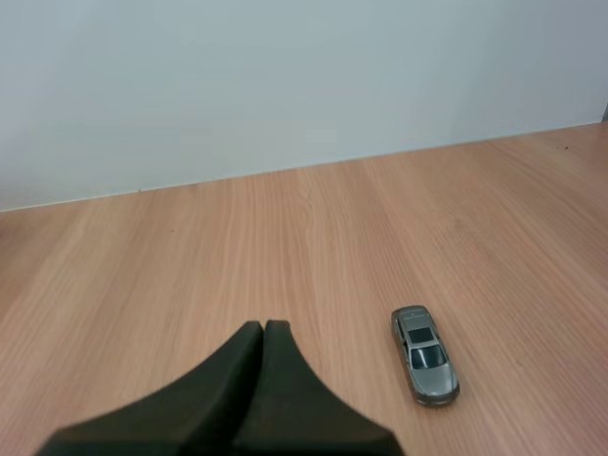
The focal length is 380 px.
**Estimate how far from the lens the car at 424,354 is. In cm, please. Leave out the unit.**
22.4

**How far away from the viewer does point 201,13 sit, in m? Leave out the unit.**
0.379

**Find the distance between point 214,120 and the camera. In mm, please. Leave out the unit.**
445

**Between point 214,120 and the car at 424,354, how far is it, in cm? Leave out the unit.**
34.7

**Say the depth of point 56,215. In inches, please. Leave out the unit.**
18.2

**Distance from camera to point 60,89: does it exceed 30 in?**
no

